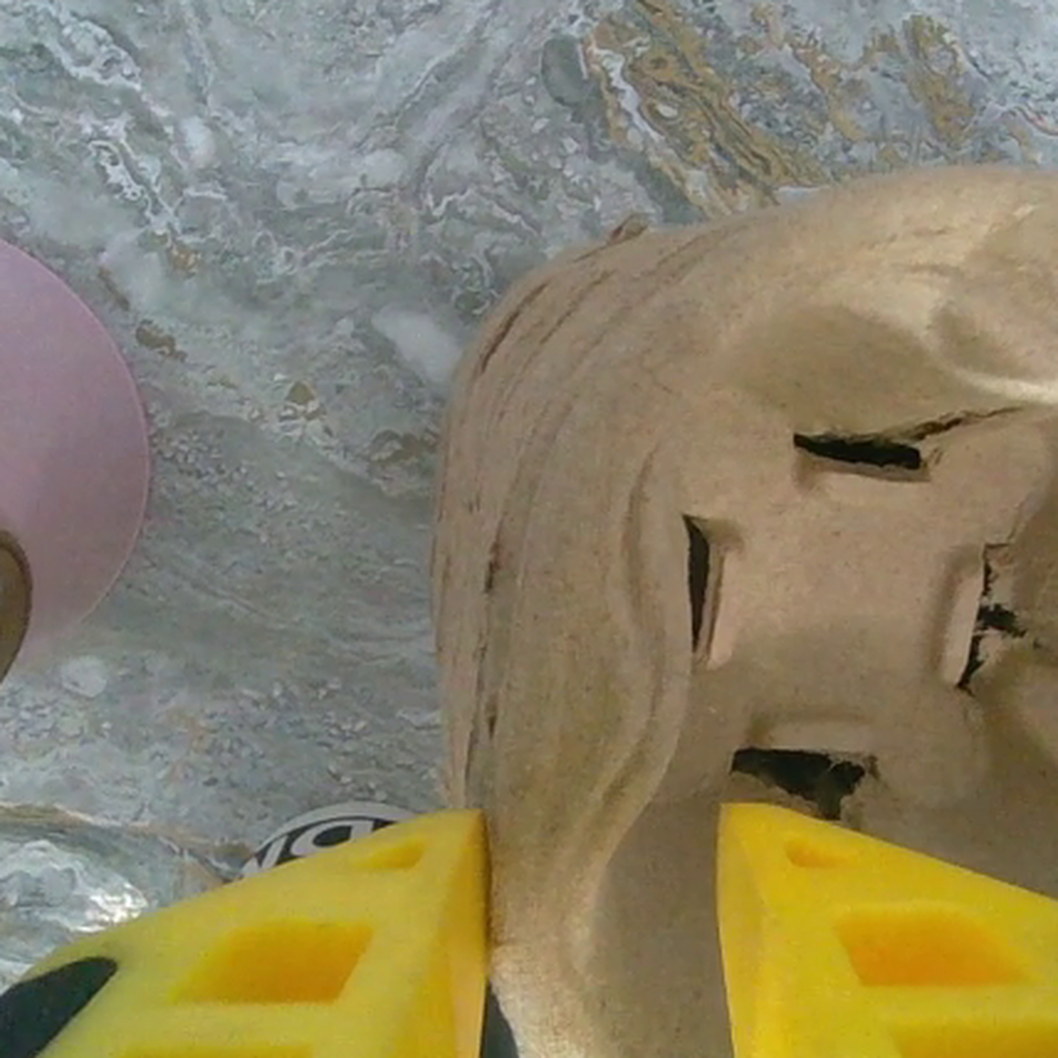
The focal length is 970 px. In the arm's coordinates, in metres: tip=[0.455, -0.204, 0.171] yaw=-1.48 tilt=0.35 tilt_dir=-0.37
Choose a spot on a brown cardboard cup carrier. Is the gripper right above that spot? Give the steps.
Brown cardboard cup carrier: at (896, 542)
Spot straight below the gripper: (599, 858)
Error right in the picture ≈ 0.048 m
Error up in the picture ≈ 0.023 m
Picture right, in the arm's axes = (cos(yaw), sin(yaw)) = (cos(-1.48), sin(-1.48)) = (0.091, -0.996)
Picture up, in the arm's axes = (-sin(yaw), cos(yaw)) = (0.996, 0.091)
Move = error right * picture right + error up * picture up = 0.048 * (0.091, -0.996) + 0.023 * (0.996, 0.091) = (0.027, -0.046) m
New position = tip + move = (0.455, -0.204) + (0.027, -0.046) = (0.482, -0.250) m
Distance to move = sqrt(0.027^2 + (-0.046)^2) = 0.053 m
Lined up (within 0.02 m)? 0.053 >= 0.02, so no
